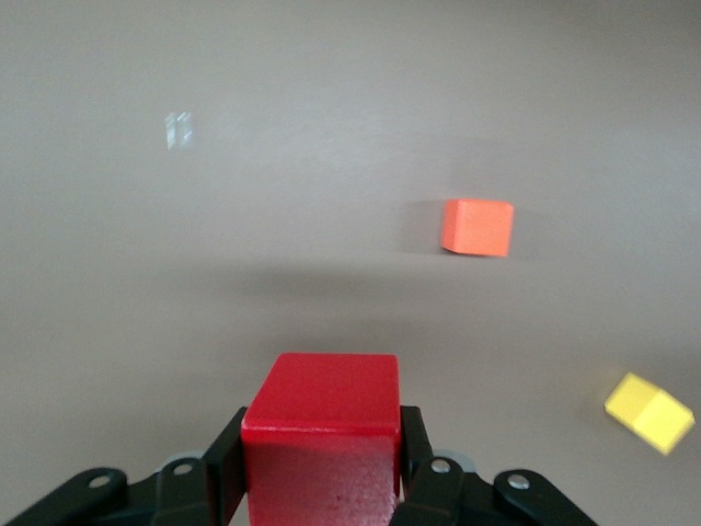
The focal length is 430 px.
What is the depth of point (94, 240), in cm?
40.4
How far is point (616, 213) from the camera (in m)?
0.442
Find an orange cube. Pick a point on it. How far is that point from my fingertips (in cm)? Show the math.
Where the fingertips would meet: at (327, 428), depth ≈ 16.4 cm
Orange cube: at (475, 224), depth ≈ 38.5 cm
Forward = object depth - fingertip depth = 38.5 - 16.4 = 22.1 cm
Right of the fingertips ≈ 12.1 cm
Down from the fingertips ≈ -10.2 cm
Distance = √(forward² + right² + down²) = √(22.1² + 12.1² + (-10.2)²) = 27.2 cm
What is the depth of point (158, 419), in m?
0.439
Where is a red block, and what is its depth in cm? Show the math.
Position in the image: (322, 424)
Opposite edges: (242, 439), (400, 439)
Apparent span = 400 - 242 = 158 px
Physical span ≈ 4.9 cm
Distance = focal length · physical span / apparent span = 430 · 4.9 / 158 = 13.3 cm
